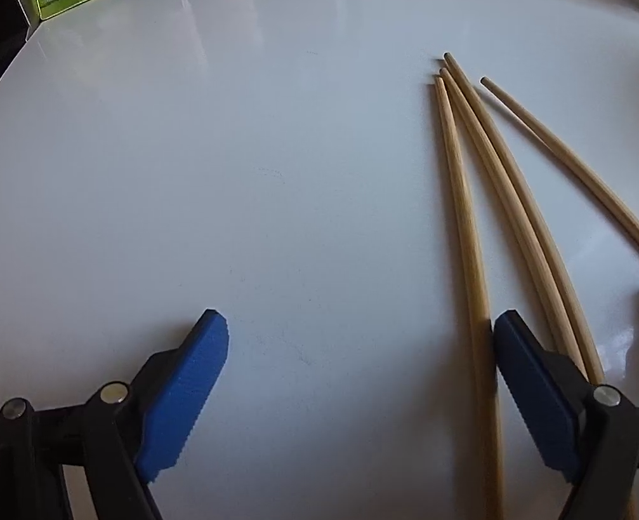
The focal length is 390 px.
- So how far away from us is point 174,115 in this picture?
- ~0.185 m
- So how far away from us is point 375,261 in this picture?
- ~0.137 m
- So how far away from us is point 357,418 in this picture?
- ~0.113 m
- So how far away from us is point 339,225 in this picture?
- ~0.145 m
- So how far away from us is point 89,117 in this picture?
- ~0.195 m
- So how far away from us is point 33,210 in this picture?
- ~0.166 m
